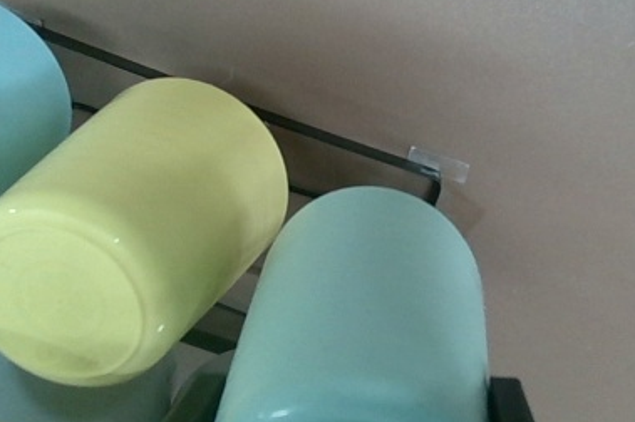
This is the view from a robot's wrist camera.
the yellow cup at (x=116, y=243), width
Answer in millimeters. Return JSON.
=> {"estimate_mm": 58}
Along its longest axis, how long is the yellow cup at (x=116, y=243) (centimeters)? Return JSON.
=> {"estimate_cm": 9.6}
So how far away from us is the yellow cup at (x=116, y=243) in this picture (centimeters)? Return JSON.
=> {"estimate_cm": 15.3}
